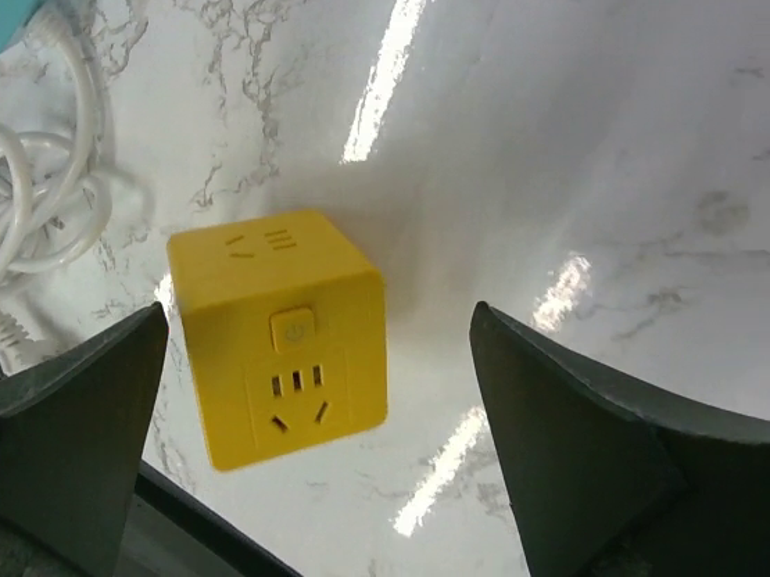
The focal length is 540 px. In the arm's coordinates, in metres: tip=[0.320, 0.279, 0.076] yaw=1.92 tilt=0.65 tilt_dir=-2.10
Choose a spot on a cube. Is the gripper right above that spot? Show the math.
Cube: at (286, 334)
Going straight down, the gripper lands at: (329, 308)
Gap right in the picture ~ -0.009 m
Gap up in the picture ~ -0.006 m
Picture right, in the arm's axes = (cos(yaw), sin(yaw)) = (cos(1.92), sin(1.92)) = (-0.342, 0.940)
Picture up, in the arm's axes = (-sin(yaw), cos(yaw)) = (-0.940, -0.342)
Move = gap right * picture right + gap up * picture up = -0.009 * (-0.342, 0.940) + (-0.006) * (-0.940, -0.342) = (0.009, -0.006) m
New position = tip + move = (0.320, 0.279) + (0.009, -0.006) = (0.329, 0.273) m
Length of the move = sqrt(0.009**2 + (-0.006)**2) = 0.011 m
Lined up (within 0.02 m)? 0.011 < 0.02, so yes
